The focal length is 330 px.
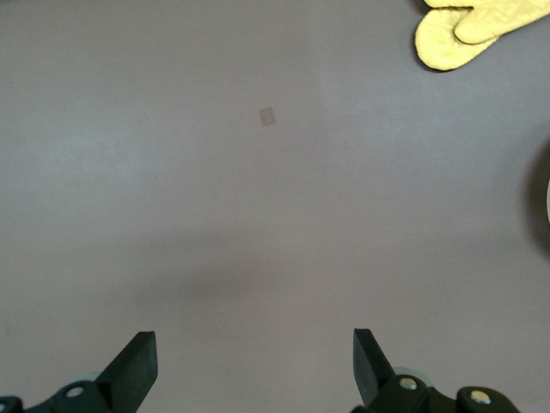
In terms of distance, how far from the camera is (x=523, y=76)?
1.774ft

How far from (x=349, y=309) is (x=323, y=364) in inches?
4.81

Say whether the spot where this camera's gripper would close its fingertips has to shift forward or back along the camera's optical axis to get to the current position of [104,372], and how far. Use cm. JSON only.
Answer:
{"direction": "back", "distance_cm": 4.8}

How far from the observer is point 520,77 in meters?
0.541

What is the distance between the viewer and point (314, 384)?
0.645m

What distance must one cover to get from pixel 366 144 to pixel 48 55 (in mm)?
595

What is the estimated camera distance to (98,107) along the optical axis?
0.606 metres

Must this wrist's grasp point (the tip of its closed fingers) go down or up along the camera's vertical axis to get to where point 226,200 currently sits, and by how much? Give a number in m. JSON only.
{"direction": "up", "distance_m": 0.079}

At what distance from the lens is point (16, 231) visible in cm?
65.2

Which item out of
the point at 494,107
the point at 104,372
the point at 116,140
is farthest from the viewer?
the point at 116,140

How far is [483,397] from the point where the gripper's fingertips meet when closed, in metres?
0.099

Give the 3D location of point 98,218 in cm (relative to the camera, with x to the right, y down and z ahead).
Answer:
(-34.4, 1.6, 63.5)

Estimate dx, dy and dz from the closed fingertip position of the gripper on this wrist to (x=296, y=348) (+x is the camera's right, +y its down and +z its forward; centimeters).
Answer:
(4.6, 20.2, 47.3)

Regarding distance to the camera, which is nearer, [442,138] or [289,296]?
[442,138]

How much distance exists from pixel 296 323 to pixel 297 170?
28.8 centimetres

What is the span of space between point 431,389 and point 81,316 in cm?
73.3

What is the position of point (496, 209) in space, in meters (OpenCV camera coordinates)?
(0.379, -0.002, 0.573)

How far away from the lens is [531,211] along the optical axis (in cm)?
56.8

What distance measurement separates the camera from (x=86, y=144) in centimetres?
61.7

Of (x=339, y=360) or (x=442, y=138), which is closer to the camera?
(x=442, y=138)

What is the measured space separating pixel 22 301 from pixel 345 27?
2.655ft

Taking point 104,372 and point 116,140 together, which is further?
point 116,140

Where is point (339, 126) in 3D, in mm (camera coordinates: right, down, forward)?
(107, -144, 575)

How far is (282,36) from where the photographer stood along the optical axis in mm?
564

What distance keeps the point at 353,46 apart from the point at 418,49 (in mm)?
104

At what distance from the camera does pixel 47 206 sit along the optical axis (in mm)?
640

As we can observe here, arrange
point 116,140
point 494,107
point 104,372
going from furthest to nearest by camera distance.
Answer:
point 116,140, point 494,107, point 104,372
